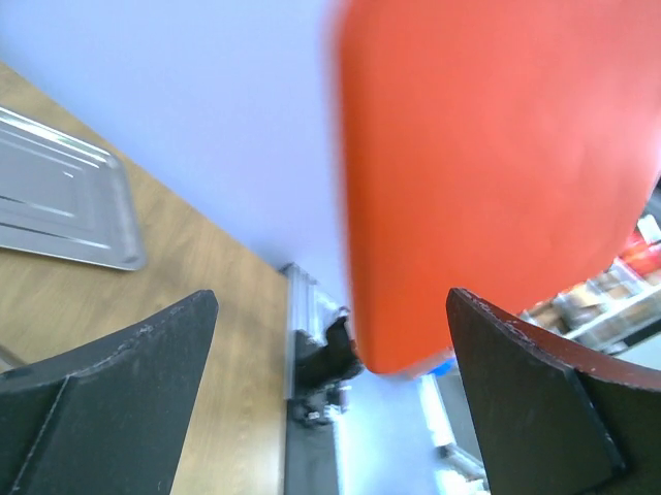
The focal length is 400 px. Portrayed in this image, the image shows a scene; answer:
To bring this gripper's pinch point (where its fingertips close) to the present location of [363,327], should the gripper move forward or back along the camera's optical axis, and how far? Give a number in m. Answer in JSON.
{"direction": "forward", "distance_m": 0.030}

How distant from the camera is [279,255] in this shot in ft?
3.136

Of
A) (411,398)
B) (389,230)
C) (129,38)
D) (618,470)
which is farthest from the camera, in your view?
(411,398)

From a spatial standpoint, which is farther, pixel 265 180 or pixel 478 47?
pixel 265 180

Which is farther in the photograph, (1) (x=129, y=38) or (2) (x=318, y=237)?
(2) (x=318, y=237)

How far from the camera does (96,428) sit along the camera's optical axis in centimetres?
7.8

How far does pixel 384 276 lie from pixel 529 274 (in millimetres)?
87

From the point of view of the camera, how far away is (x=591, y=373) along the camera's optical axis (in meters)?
0.069

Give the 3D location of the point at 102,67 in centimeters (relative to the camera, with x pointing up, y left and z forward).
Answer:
(32.3, 40.8, 70.4)

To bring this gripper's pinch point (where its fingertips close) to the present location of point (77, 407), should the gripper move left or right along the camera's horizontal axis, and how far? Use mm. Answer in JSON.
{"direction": "left", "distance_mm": 44}

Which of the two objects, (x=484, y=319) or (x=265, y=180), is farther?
(x=265, y=180)

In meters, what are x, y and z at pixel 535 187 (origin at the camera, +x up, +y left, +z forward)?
(0.027, -0.086, 0.171)

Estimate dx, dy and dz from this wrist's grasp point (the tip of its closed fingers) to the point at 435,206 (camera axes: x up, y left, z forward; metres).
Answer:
(0.034, -0.039, 0.001)

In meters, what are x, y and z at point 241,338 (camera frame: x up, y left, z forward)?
(-0.146, 0.154, 0.666)

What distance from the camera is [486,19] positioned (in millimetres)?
122

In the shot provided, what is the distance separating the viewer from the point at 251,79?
73.6 cm

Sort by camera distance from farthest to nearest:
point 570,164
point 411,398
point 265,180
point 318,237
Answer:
point 411,398
point 318,237
point 265,180
point 570,164

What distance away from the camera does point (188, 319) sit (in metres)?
0.125

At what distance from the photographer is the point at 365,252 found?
153mm

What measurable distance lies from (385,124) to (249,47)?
68.3 centimetres

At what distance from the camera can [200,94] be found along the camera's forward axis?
74.3cm

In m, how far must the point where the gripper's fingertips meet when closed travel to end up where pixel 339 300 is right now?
0.902

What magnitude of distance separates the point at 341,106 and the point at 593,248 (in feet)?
0.586

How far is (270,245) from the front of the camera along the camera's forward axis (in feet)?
3.082

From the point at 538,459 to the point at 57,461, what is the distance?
9.1 centimetres

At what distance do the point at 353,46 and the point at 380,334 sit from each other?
11.9 centimetres

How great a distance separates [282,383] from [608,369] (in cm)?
65.4
